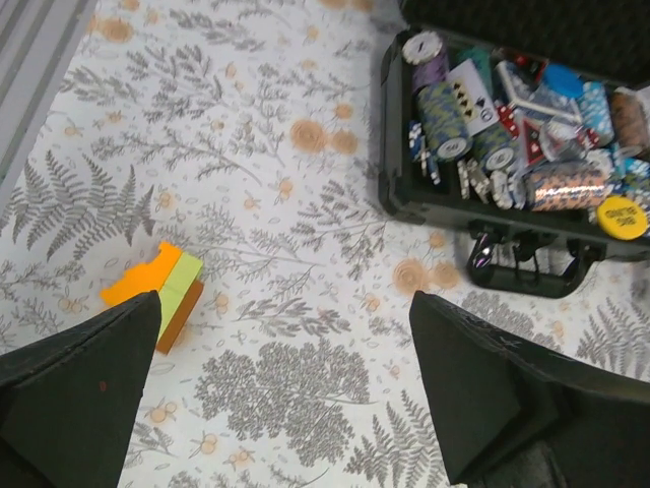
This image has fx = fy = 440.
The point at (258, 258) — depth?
40.6 cm.
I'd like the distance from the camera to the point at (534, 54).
52.7 cm.
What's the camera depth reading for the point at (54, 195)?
36.5 cm.
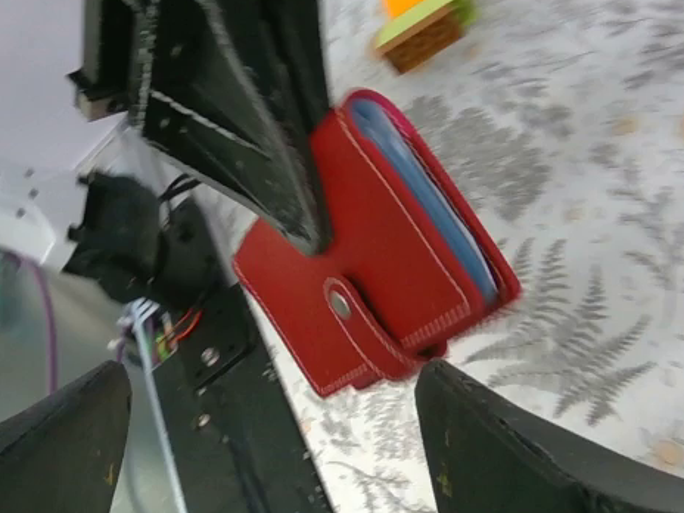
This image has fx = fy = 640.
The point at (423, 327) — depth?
20.0 cm.
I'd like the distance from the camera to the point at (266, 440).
48.3 cm.
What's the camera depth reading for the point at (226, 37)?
19.1 cm.
